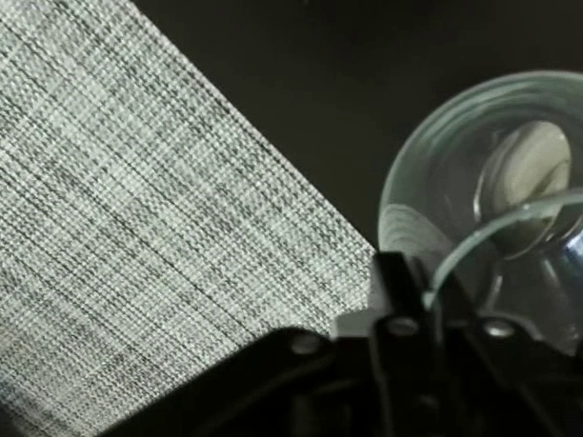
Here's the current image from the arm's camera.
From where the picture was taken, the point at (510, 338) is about 13.1 cm away.
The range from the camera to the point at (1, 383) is 31.4 cm.
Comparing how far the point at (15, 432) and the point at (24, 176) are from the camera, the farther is the point at (15, 432).
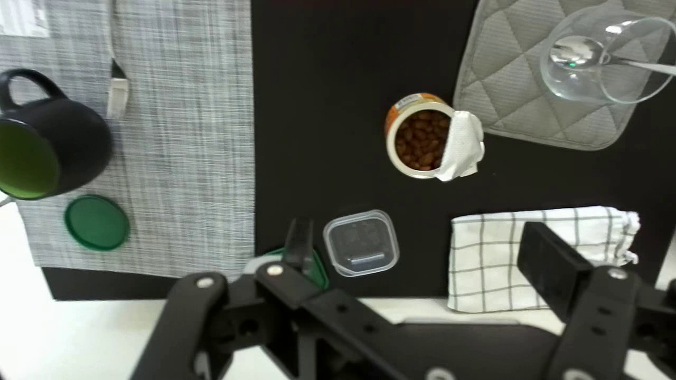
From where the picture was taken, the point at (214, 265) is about 56.5 cm away.
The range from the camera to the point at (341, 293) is 9.7 cm.
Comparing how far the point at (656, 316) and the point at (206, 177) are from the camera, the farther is the point at (206, 177).
